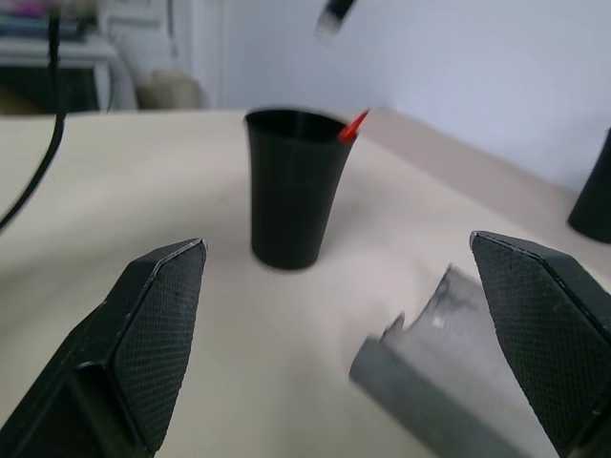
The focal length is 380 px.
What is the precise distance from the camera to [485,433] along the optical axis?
177 millimetres

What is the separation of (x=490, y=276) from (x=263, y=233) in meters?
0.211

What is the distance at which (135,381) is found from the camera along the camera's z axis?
0.201ft

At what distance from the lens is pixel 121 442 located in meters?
0.061

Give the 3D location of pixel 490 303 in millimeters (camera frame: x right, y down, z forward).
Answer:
(47, 19, 93)

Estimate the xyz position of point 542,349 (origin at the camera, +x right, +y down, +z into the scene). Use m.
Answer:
(0.046, 0.023, 0.071)

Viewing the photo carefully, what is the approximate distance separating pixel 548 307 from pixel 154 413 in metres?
0.075

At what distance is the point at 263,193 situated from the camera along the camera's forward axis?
0.268 metres

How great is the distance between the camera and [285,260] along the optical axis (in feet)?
0.979

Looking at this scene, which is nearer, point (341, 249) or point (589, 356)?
point (589, 356)

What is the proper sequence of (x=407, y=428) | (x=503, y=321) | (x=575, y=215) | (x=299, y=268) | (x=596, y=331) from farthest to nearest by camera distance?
(x=575, y=215) → (x=299, y=268) → (x=407, y=428) → (x=503, y=321) → (x=596, y=331)

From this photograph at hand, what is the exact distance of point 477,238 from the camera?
9.8 centimetres

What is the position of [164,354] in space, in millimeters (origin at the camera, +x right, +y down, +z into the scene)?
(-26, 24, 72)

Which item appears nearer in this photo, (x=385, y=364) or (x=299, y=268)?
(x=385, y=364)

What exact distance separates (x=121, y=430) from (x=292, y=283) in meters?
0.234

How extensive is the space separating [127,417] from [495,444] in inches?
7.08

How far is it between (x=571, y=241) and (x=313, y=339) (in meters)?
0.347

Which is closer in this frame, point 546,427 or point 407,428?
point 546,427

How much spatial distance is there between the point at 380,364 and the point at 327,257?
12.9 cm

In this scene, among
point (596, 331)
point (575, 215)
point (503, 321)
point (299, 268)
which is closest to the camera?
point (596, 331)

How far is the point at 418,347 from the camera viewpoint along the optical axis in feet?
0.826

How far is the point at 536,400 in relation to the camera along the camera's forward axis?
73mm

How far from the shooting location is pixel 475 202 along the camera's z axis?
0.466 metres
